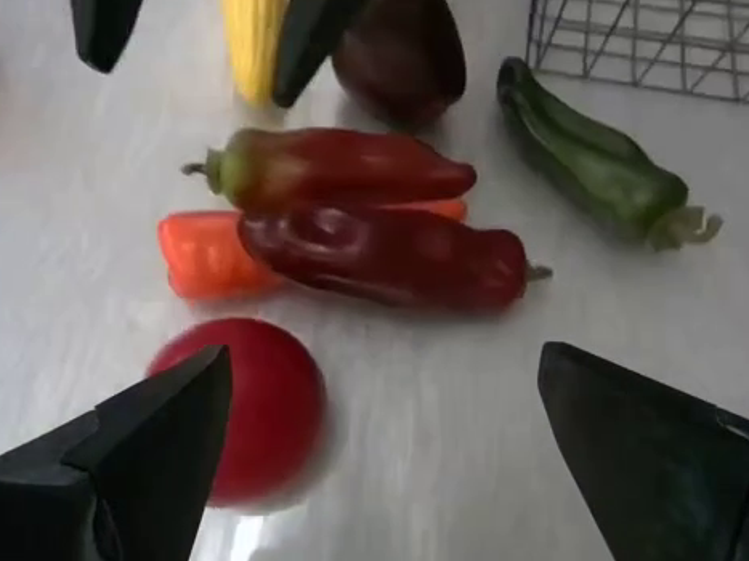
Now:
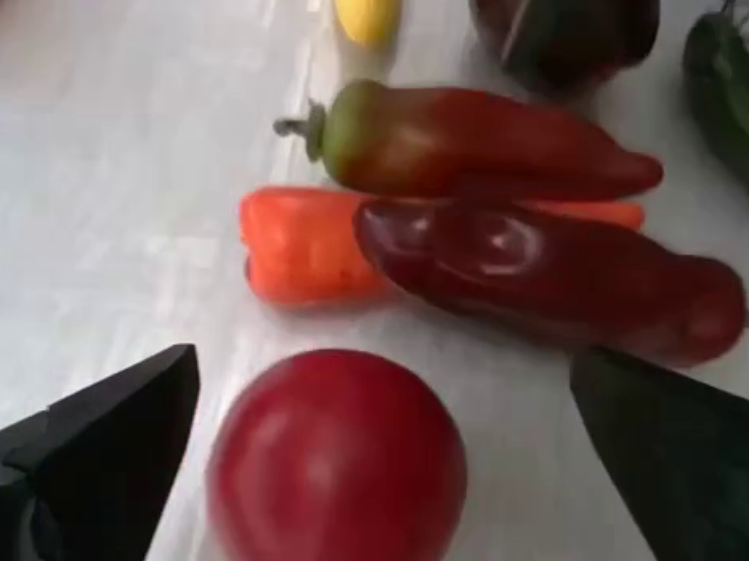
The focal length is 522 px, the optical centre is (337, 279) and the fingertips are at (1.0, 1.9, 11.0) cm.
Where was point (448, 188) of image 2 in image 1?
[317, 201]
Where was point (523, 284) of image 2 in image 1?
[357, 260]
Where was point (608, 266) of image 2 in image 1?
[418, 241]
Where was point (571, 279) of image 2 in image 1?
[391, 252]
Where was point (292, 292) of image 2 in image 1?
[202, 288]
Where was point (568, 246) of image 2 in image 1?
[387, 228]
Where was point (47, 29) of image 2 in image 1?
[11, 116]
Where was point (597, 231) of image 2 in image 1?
[410, 217]
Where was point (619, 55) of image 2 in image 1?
[437, 94]
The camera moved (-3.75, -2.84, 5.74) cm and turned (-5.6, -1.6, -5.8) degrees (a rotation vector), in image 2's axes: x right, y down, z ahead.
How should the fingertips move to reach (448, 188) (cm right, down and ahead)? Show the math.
Same point in image 1: (317, 201)
Lens distortion: small
Without the rotation = (317, 201) rotated by (5.6, 1.6, 5.8) degrees = (342, 147)
Disparity in x = 342 - 448 = -106 px
Pixels from centre = 342 - 337 = 5 px
Depth = (focal length * move right - pixels from centre * move ahead) / disparity = (522 * (-3.75) - 5 * 5.74) / (-106) = (-1957.5 - 28.7) / (-106) = -1986.2 / (-106) = 18.7 cm
Right of the camera = (x - centre x) * depth / focal length = (448 - 337) * 18.7 / 522 = 4.0 cm
Down from the camera = (y - centre y) * depth / focal length = (188 - 279) * 18.7 / 522 = -3.3 cm
Offset = (right, down, depth) - fingertips = (4.0, -3.3, 18.7) - (1.0, 1.9, 11.0) = (3.0, -5.2, 7.7) cm
Would the fingertips close on that exact spot? no
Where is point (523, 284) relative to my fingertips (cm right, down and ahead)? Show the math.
Same point in image 1: (357, 260)
Lens distortion: small
Without the rotation = (357, 260) rotated by (5.6, 1.6, 5.8) degrees = (376, 211)
Disparity in x = 376 - 523 = -147 px
Pixels from centre = 376 - 337 = 39 px
Depth = (focal length * move right - pixels from centre * move ahead) / disparity = (522 * (-3.75) - 39 * 5.74) / (-147) = (-1957.5 - 223.86) / (-147) = -2181.36 / (-147) = 14.8 cm
Right of the camera = (x - centre x) * depth / focal length = (523 - 337) * 14.8 / 522 = 5.3 cm
Down from the camera = (y - centre y) * depth / focal length = (284 - 279) * 14.8 / 522 = 0.1 cm
Offset = (right, down, depth) - fingertips = (5.3, 0.1, 14.8) - (1.0, 1.9, 11.0) = (4.3, -1.8, 3.8) cm
Would the fingertips close on that exact spot? no
